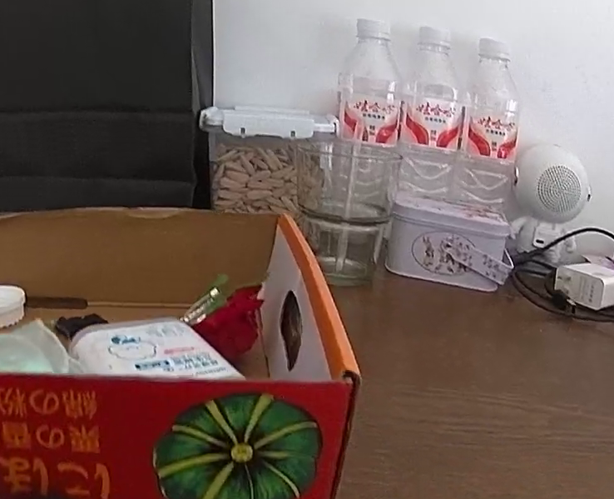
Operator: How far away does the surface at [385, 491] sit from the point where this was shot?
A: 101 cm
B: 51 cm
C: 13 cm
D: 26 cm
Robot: D
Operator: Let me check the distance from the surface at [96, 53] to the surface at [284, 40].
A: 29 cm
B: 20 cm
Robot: B
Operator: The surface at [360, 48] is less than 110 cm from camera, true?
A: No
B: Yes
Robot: B
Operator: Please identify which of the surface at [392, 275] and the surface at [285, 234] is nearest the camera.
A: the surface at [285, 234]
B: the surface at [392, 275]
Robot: A
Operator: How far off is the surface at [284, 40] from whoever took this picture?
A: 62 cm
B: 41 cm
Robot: A
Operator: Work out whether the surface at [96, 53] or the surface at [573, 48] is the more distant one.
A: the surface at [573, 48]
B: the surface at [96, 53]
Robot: A
